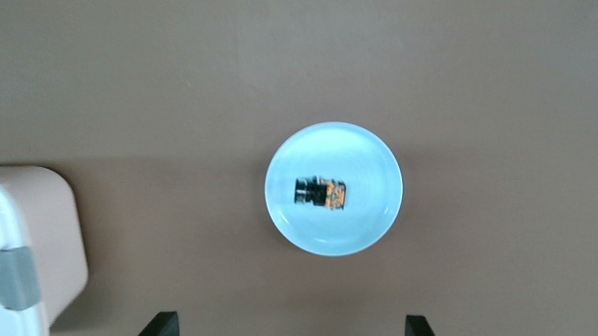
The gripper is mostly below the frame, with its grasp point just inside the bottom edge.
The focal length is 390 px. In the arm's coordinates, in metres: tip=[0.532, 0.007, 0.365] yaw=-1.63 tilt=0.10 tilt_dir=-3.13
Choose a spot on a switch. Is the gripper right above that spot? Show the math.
Switch: pixel (320, 193)
Spot straight below the gripper: (308, 171)
Error right in the picture ≈ 0.016 m
Error up in the picture ≈ -0.024 m
Picture right, in the arm's axes = (cos(yaw), sin(yaw)) = (cos(-1.63), sin(-1.63)) = (-0.059, -0.998)
Picture up, in the arm's axes = (-sin(yaw), cos(yaw)) = (0.998, -0.059)
Move = error right × picture right + error up × picture up = 0.016 × (-0.059, -0.998) + (-0.024) × (0.998, -0.059) = (-0.025, -0.015) m
New position = tip + move = (0.532, 0.007) + (-0.025, -0.015) = (0.507, -0.008) m
Distance to move = √((-0.025)² + (-0.015)²) = 0.029 m
Lined up (within 0.02 m)? 0.029 ≥ 0.02, so no
